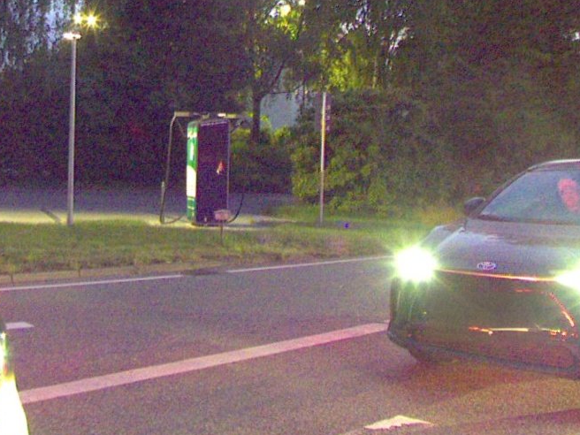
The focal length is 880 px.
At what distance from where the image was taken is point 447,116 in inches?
1255

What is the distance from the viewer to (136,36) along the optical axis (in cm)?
3854

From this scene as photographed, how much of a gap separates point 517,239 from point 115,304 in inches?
171

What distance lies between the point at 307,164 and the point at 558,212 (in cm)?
1638

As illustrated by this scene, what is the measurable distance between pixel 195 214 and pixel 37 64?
1683 cm

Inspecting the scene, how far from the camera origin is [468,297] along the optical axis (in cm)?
634

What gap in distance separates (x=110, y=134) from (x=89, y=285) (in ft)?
82.5

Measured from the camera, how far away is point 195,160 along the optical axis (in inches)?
733

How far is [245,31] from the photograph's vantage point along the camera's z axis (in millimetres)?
36513

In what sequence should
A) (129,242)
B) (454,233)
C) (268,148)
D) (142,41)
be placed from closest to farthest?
1. (454,233)
2. (129,242)
3. (142,41)
4. (268,148)

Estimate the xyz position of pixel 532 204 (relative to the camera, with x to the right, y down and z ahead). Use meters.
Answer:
(2.10, -0.13, 8.55)

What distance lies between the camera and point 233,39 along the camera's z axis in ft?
121

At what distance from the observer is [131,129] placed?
35282 millimetres

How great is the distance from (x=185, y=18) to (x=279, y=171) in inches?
355

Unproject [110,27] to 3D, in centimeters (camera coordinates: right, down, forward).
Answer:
(-747, -765, 3596)

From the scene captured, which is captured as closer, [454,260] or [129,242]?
[454,260]

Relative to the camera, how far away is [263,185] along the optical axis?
39935 mm

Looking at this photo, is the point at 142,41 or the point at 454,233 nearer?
the point at 454,233

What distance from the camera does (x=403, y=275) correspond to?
693cm

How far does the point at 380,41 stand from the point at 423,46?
2.63 meters

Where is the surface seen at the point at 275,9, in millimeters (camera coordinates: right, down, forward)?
(-756, -9953, 44082)

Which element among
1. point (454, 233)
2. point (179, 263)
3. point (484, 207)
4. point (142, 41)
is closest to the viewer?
point (454, 233)

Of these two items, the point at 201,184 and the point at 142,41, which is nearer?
the point at 201,184
